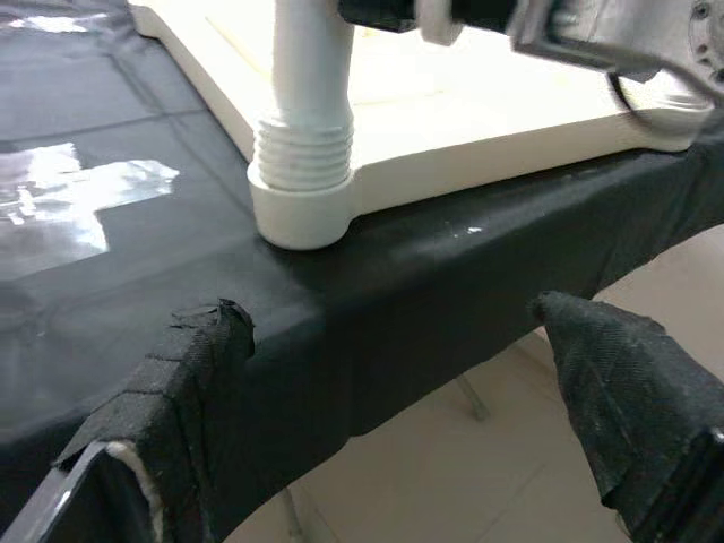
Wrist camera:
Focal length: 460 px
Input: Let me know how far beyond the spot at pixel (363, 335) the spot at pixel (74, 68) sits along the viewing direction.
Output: 14.5 cm.
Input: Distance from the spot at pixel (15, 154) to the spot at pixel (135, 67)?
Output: 15.7 cm.
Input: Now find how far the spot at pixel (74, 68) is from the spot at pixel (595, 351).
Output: 43.8 cm.
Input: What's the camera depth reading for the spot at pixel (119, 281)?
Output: 19.7 cm.
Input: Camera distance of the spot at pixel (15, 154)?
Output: 26.4 cm.
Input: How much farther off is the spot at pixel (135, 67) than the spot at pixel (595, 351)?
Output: 30.1 cm.
